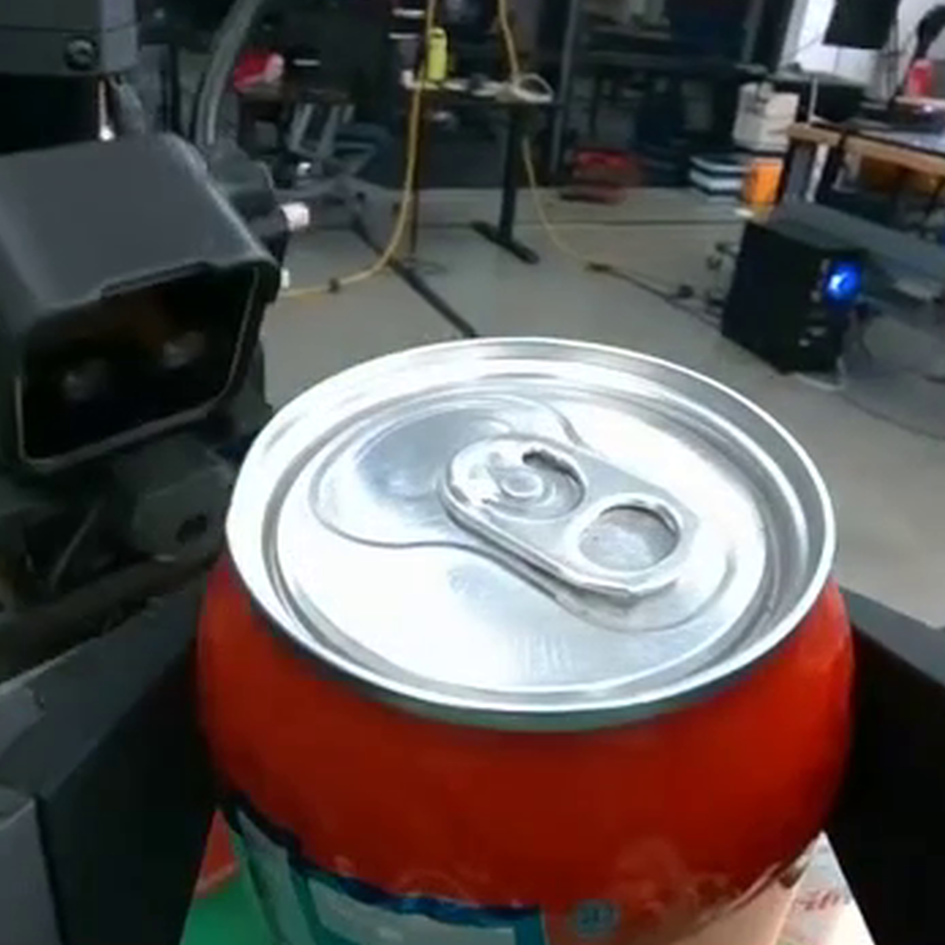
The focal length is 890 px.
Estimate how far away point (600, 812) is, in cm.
6.6
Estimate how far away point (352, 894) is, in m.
0.070
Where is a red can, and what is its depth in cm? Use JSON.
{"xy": [529, 638], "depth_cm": 7.0}
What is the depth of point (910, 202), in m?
3.303
